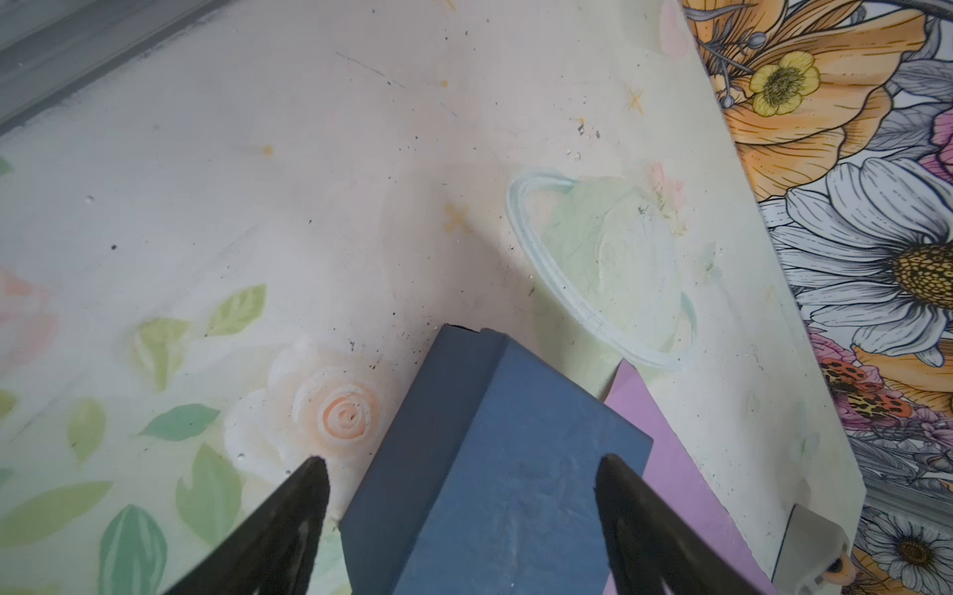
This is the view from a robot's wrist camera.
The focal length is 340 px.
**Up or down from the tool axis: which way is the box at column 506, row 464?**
Down

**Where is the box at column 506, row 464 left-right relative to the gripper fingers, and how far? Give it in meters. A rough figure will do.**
0.02 meters to the right

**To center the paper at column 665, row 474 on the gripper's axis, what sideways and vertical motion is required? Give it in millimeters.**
208 millimeters to the right and 225 millimeters down

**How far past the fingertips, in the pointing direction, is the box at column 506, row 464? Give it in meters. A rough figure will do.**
Approximately 0.04 meters

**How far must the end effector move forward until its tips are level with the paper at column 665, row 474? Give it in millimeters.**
Approximately 161 millimeters

